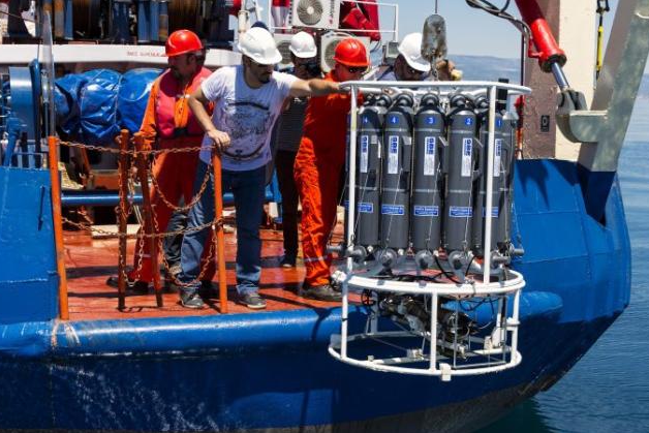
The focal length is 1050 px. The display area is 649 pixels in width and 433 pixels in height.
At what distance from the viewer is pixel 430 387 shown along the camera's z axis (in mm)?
6028

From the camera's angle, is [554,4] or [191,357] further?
[554,4]

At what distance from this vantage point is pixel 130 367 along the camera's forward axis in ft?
17.4

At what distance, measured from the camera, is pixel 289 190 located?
7.16 meters

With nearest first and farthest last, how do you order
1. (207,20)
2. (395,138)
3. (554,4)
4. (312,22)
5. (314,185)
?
(395,138) → (314,185) → (554,4) → (207,20) → (312,22)

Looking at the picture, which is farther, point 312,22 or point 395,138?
point 312,22

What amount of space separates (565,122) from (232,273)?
2280 millimetres

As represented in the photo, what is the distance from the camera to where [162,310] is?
5.66 metres

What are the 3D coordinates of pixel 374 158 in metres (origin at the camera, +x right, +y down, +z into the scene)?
(0.24, -0.27, 4.96)

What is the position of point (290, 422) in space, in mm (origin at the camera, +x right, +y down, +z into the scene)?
(-180, 1102, 5633)

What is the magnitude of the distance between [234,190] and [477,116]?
60.4 inches

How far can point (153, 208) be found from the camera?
6133 millimetres

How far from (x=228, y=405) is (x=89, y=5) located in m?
6.40

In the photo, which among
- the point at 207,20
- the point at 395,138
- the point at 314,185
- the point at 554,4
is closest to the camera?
the point at 395,138

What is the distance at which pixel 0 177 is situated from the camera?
5434 mm

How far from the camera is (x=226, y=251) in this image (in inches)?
300

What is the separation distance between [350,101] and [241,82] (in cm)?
68

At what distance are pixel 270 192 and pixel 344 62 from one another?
338cm

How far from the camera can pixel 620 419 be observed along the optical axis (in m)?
8.79

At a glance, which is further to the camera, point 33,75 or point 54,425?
point 33,75

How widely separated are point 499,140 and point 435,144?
0.30 m

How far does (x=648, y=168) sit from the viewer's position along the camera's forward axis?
35796 millimetres

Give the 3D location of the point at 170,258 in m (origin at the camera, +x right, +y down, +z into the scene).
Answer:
(-0.92, 0.25, 6.30)
